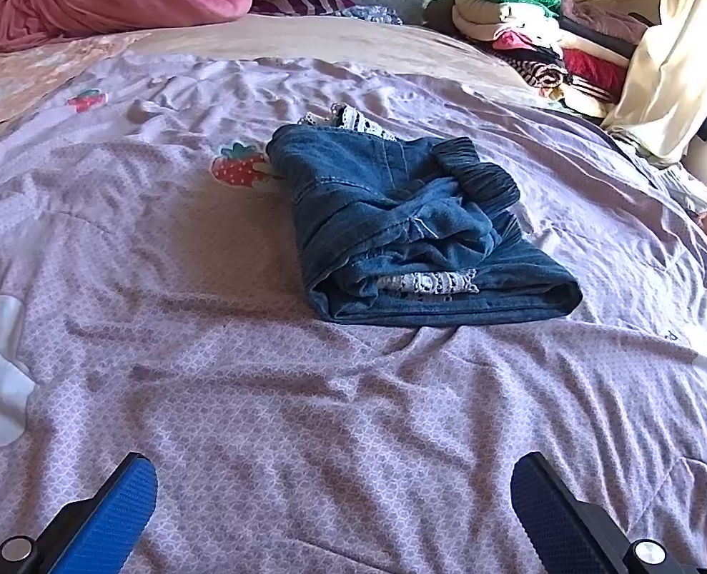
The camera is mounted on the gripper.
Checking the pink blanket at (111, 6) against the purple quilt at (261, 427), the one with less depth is the purple quilt.
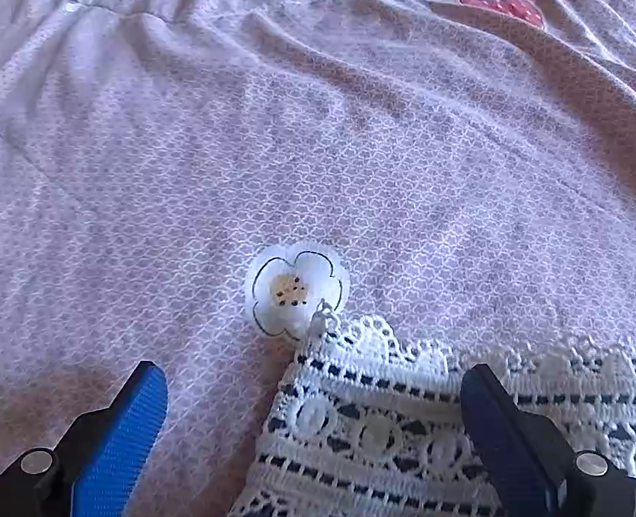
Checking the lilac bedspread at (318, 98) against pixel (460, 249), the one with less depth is pixel (460, 249).
